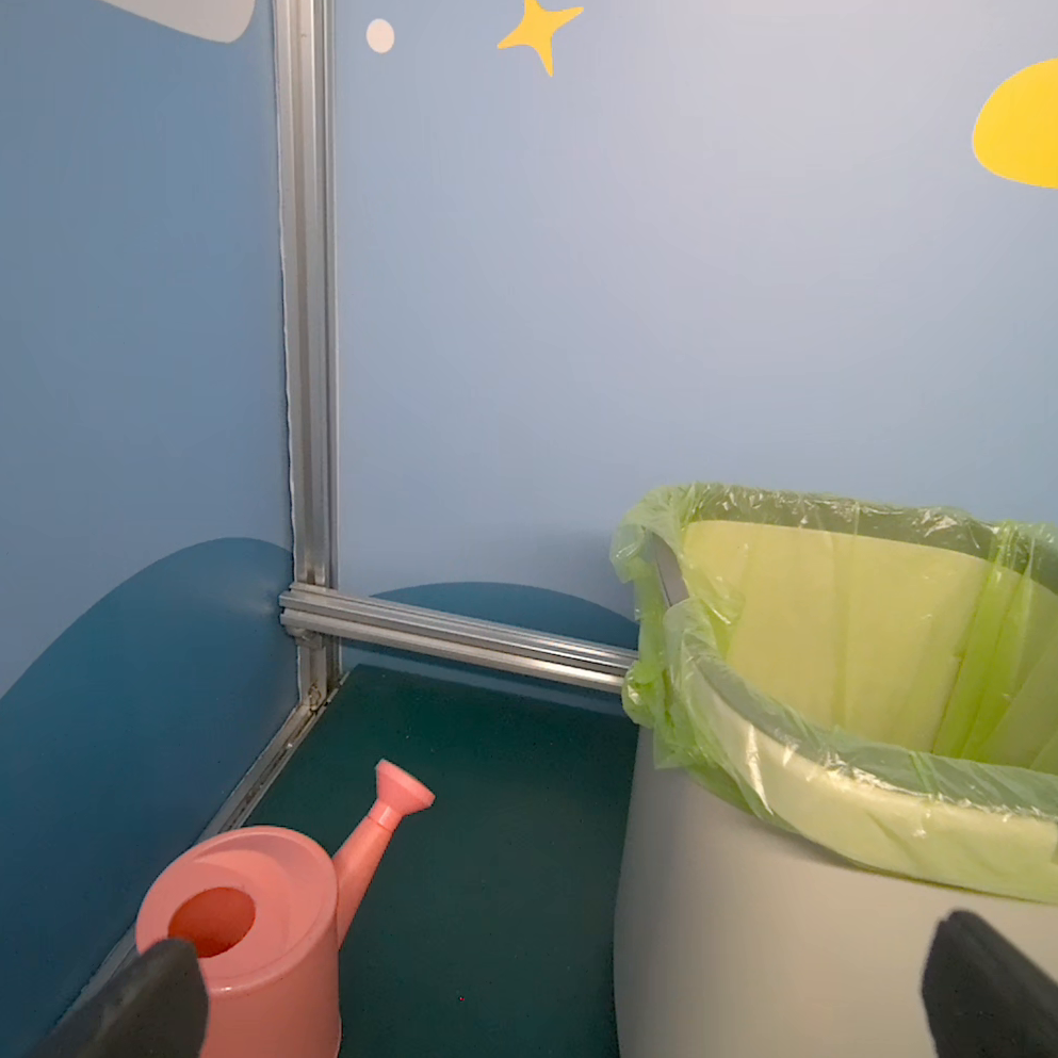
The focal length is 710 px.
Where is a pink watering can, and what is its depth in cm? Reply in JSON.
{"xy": [258, 897], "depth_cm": 36.2}
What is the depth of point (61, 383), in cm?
38.2
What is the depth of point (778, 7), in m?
0.466
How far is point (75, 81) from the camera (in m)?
0.357
